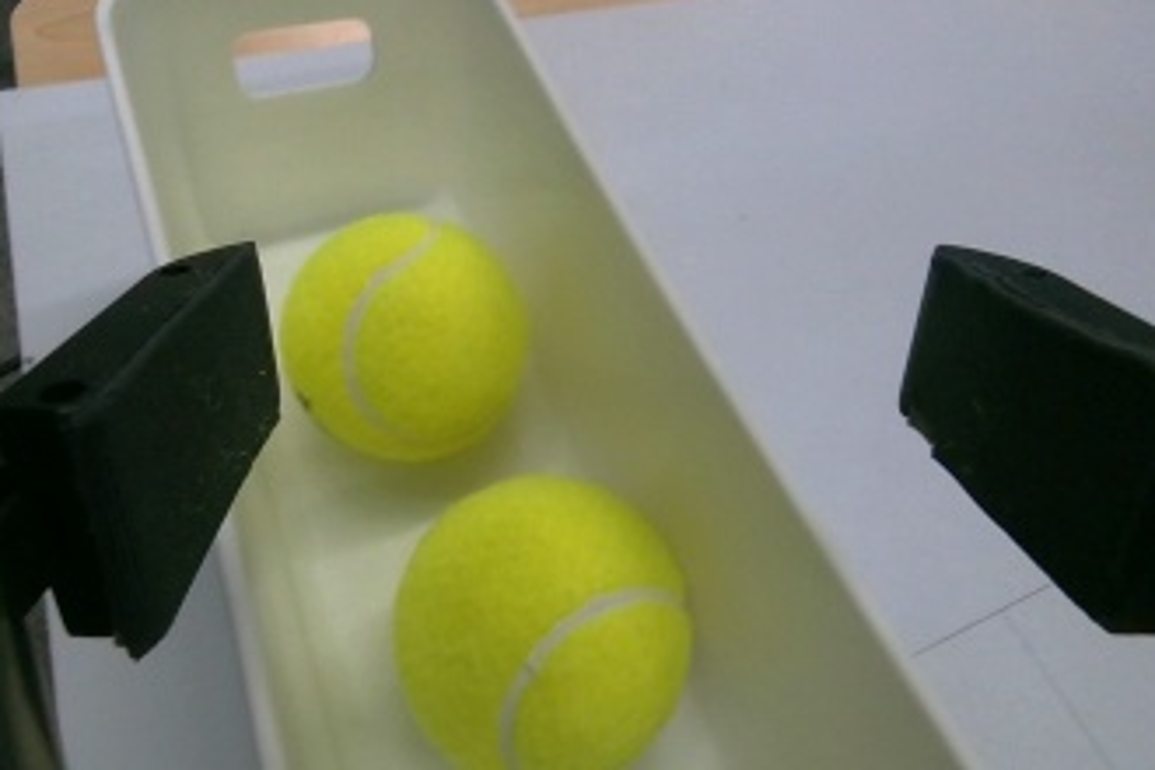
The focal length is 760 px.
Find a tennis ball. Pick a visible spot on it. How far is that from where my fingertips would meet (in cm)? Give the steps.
Where the fingertips would meet: at (575, 317), depth ≈ 10.8 cm
Tennis ball: at (540, 610), depth ≈ 15.3 cm
Forward = object depth - fingertip depth = 15.3 - 10.8 = 4.5 cm
Right of the fingertips ≈ -0.5 cm
Down from the fingertips ≈ 5.7 cm
Total distance = √(forward² + right² + down²) = √(4.5² + (-0.5)² + 5.7²) = 7.3 cm
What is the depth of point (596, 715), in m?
0.153
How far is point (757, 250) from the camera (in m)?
0.294
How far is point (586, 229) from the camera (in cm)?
18.0
